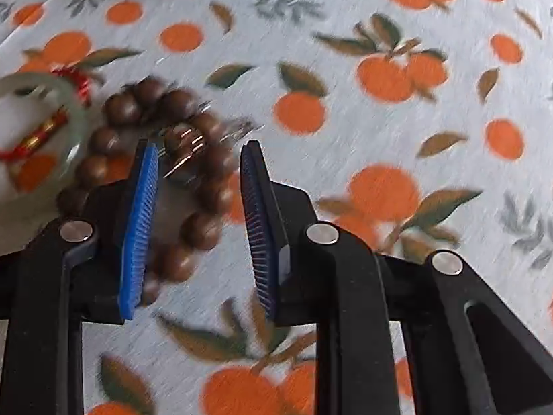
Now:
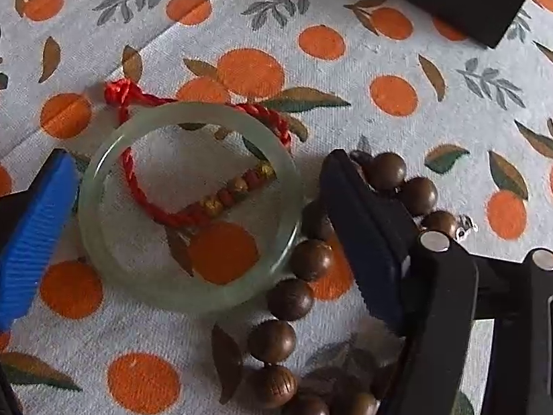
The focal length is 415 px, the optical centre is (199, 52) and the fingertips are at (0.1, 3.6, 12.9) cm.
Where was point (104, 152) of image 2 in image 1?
out of view
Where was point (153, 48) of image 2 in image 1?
[1, 48]
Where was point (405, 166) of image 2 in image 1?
[165, 86]
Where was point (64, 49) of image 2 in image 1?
out of view
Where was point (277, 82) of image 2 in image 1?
[85, 50]
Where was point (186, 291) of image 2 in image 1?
[15, 204]
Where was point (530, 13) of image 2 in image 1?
out of view
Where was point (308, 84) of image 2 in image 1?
[109, 45]
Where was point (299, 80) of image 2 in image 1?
[102, 44]
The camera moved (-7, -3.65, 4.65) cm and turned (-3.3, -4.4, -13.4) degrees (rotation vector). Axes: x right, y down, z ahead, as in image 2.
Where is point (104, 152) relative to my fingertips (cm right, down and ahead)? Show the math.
Match in image 1: out of view, so can't triangulate
Depth ≈ 13.8 cm
Right of the camera ≈ -3.3 cm
Down from the camera ≈ 3.5 cm
Offset = (right, down, depth) − fingertips = (-3.3, 3.5, 13.8) − (0.1, 3.6, 12.9) = (-3.4, -0.1, 0.9) cm
Between the fingers? maybe
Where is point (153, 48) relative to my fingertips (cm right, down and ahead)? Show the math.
Match in image 1: (1, 48)
Lens distortion: too large to triangulate
Depth ≈ 17.5 cm
Right of the camera = (x − centre x) × depth ÷ focal length = (153 − 199) × 17.5 ÷ 415 = -1.9 cm
Down from the camera = (y − centre y) × depth ÷ focal length = (48 − 52) × 17.5 ÷ 415 = -0.2 cm
Offset = (right, down, depth) − fingertips = (-1.9, -0.2, 17.5) − (0.1, 3.6, 12.9) = (-2.0, -3.8, 4.6) cm
Between the fingers? no
